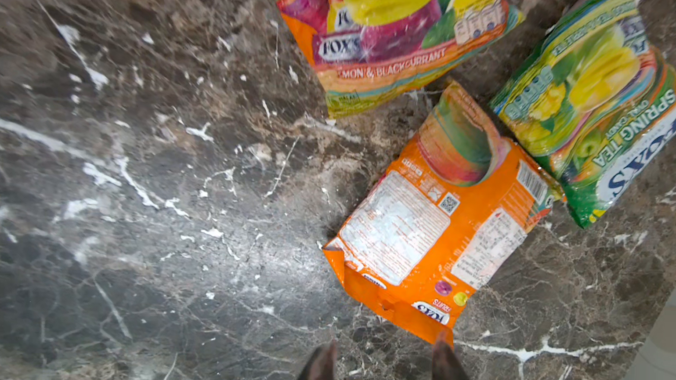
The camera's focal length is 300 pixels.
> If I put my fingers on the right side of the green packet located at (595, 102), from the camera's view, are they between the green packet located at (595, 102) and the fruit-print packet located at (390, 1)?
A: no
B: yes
A: no
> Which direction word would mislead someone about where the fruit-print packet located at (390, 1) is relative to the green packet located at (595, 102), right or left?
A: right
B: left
A: right
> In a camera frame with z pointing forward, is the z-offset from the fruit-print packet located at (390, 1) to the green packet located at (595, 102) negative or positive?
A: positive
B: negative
A: positive
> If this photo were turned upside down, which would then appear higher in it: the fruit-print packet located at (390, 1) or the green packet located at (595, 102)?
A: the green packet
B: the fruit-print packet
A: the green packet
